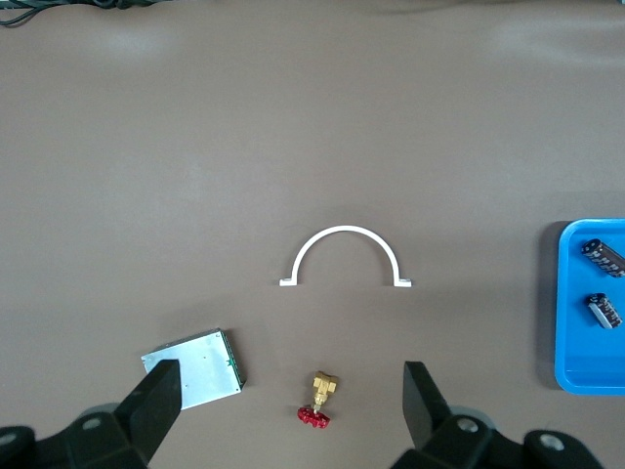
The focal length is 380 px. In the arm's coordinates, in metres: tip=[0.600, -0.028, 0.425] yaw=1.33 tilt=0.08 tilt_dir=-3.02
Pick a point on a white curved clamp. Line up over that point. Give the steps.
White curved clamp: pixel (287, 282)
Going straight down, the gripper lands at: (317, 273)
Error right in the image ≈ -0.045 m
Error up in the image ≈ -0.010 m
Image right, in the arm's axes = (cos(yaw), sin(yaw)) = (cos(1.33), sin(1.33)) = (0.238, 0.971)
Image up, in the arm's axes = (-sin(yaw), cos(yaw)) = (-0.971, 0.238)
Move = error right × image right + error up × image up = -0.045 × (0.238, 0.971) + (-0.010) × (-0.971, 0.238) = (-0.001, -0.046) m
Goal = tip + move = (0.600, -0.028) + (-0.001, -0.046) = (0.599, -0.074) m
Distance to move = √((-0.001)² + (-0.046)²) = 0.046 m
Lined up before the move (within 0.02 m)? 0.046 ≥ 0.02, so no
